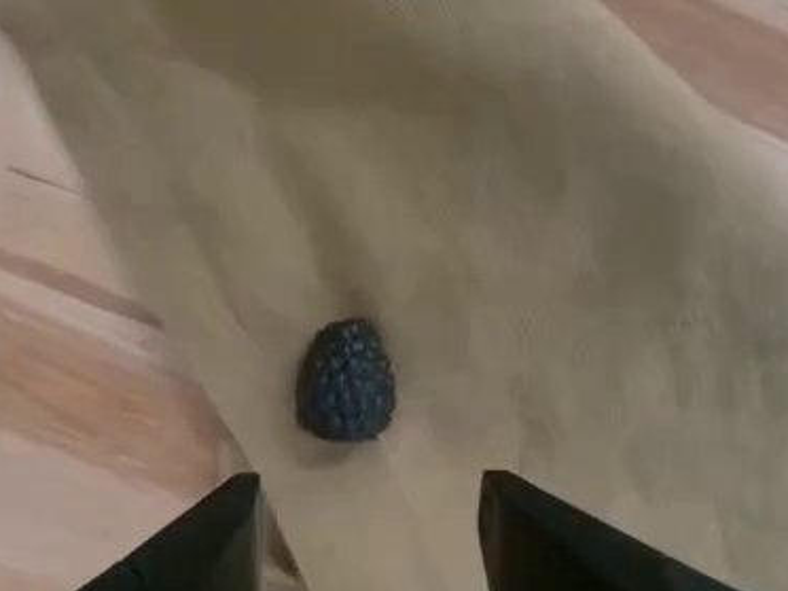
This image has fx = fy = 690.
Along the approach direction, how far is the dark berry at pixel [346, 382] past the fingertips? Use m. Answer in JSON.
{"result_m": 0.045}

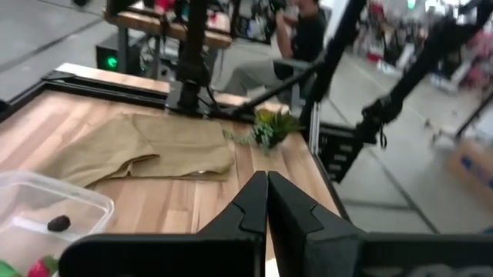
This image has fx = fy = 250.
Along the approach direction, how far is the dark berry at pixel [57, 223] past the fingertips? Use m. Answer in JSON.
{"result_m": 0.200}

